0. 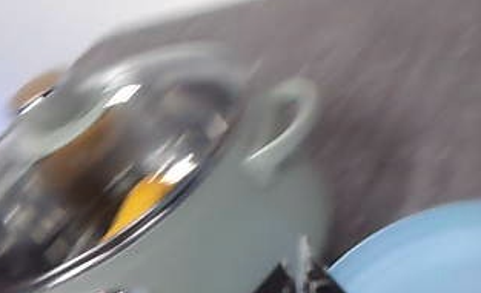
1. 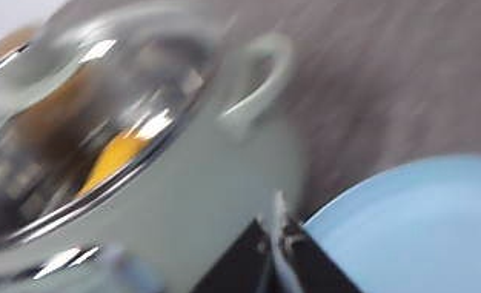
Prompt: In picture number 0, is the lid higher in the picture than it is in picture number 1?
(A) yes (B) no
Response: (B) no

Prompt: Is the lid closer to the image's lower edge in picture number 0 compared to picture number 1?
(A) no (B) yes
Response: (B) yes

